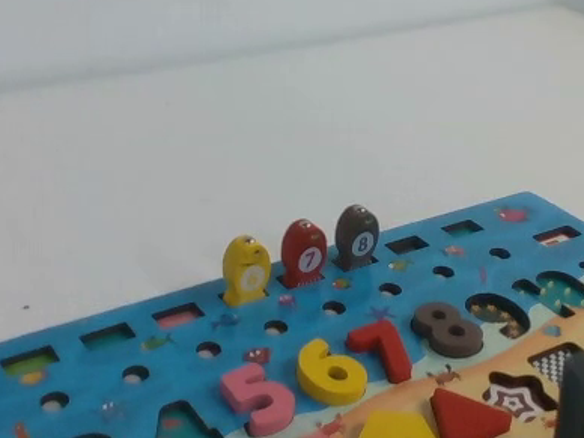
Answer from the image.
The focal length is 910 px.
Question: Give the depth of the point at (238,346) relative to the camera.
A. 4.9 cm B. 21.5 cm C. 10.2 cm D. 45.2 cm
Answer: D

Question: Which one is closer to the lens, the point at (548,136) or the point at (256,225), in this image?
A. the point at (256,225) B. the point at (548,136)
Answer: A

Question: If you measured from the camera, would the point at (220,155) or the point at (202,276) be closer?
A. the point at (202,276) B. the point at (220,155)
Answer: A

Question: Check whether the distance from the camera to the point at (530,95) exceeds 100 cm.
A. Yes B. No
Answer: B

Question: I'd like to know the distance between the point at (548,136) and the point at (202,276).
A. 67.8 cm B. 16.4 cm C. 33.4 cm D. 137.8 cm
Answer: C

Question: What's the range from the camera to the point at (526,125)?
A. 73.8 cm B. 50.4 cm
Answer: A

